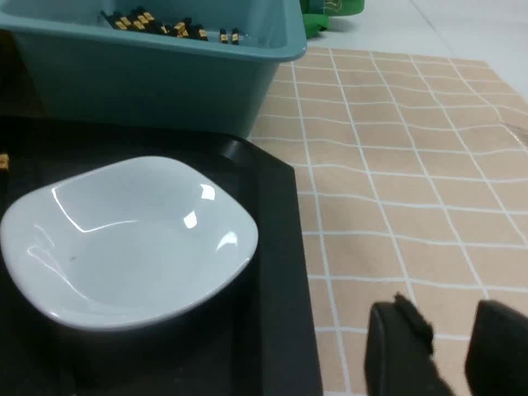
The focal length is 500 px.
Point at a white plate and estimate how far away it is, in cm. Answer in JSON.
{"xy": [129, 242], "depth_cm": 29.6}
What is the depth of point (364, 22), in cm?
67.2
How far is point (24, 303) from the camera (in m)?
0.27
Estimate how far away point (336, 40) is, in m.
0.62
